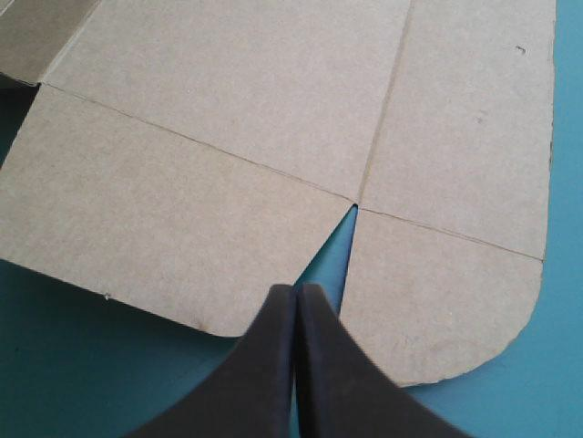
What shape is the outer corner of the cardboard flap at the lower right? The corner is rounded.
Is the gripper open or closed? Closed, or nearly so
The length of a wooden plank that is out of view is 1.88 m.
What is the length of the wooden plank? The wooden plank is 1.88 m long.
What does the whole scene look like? A piece of brown cardboard with creases and a slit between two of its flaps lies on a blue-green surface. The dark tips of a gripper reach in from the bottom of the view.
How far is point (479, 232) from where the picture was taken? Tell me briefly. It's 24.0 cm away.
what depth is point (454, 250) at
Tell me briefly. Point (454, 250) sits about 23.5 cm away.
Need depth of point (88, 354) from the camera. Tell me briefly. Approximately 20.9 cm.
